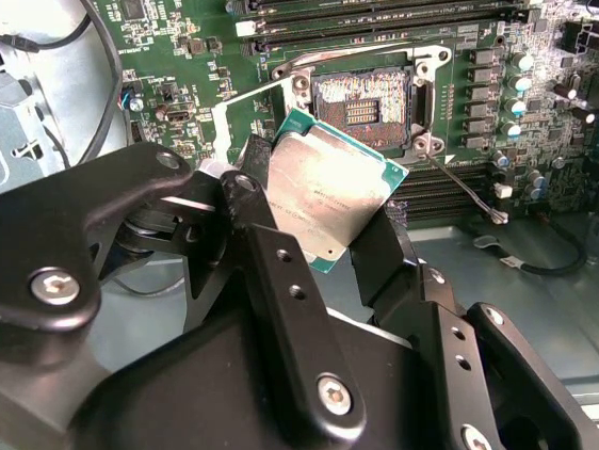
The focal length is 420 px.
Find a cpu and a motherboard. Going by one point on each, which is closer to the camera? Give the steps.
Cpu: pixel (329, 188), depth ≈ 14.3 cm
Motherboard: pixel (165, 46), depth ≈ 23.6 cm
Comparison: 14.3 < 23.6
Closer: cpu
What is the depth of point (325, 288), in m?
0.26
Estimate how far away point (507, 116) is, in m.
0.26
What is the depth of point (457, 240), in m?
0.29
